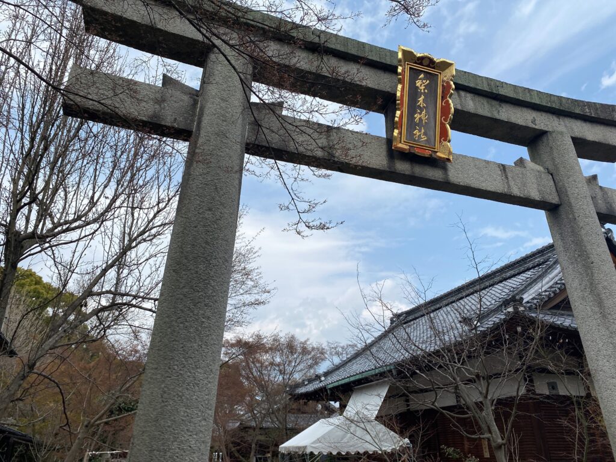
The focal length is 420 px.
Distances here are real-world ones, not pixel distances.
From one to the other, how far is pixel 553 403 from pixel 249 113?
6799mm

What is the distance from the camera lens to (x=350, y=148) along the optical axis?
432 centimetres

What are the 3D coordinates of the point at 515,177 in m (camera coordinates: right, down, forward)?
(2.54, -0.65, 5.07)

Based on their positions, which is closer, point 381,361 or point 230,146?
point 230,146

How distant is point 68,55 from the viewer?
4797 mm

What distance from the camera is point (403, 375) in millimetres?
8531

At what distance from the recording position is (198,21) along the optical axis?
313 cm

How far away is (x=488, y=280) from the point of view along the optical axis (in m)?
13.8

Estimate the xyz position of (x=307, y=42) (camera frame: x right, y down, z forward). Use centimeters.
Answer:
(0, -198, 436)

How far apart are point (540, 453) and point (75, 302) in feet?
24.5

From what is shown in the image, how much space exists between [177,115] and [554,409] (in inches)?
296

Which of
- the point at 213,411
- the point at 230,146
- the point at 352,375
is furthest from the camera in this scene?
the point at 352,375

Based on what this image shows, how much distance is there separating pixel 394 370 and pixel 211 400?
198 inches

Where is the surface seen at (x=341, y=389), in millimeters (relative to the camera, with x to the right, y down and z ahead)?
(919, 4285, 11234)

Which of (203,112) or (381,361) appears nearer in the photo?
(203,112)

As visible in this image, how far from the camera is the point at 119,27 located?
376 cm

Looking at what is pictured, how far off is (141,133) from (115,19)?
1.16 metres

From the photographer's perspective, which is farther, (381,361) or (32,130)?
(381,361)

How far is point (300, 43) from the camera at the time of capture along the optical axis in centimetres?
407

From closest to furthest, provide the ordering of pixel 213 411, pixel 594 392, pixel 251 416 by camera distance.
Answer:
1. pixel 213 411
2. pixel 594 392
3. pixel 251 416

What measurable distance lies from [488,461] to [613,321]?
4159 millimetres

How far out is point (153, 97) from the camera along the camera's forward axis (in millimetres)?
3744

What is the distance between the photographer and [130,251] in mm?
6414
